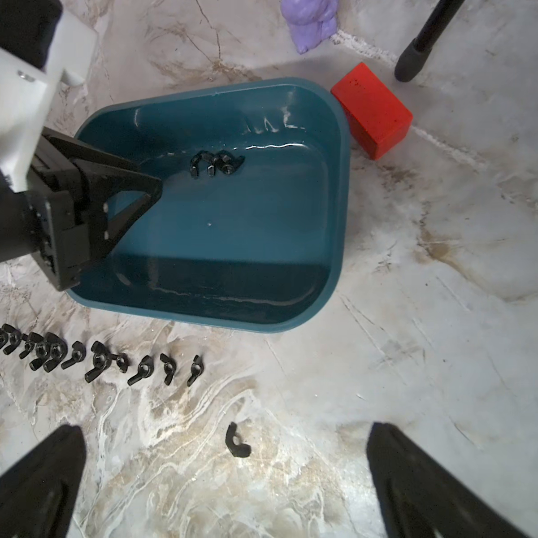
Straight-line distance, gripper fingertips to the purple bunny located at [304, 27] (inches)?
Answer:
~11.3 in
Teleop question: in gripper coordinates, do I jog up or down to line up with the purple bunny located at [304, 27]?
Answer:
Up
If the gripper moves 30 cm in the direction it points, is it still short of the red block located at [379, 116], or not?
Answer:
No
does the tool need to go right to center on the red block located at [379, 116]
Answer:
Yes
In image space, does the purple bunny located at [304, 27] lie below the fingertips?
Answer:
No
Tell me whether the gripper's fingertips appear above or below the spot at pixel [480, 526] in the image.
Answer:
Above
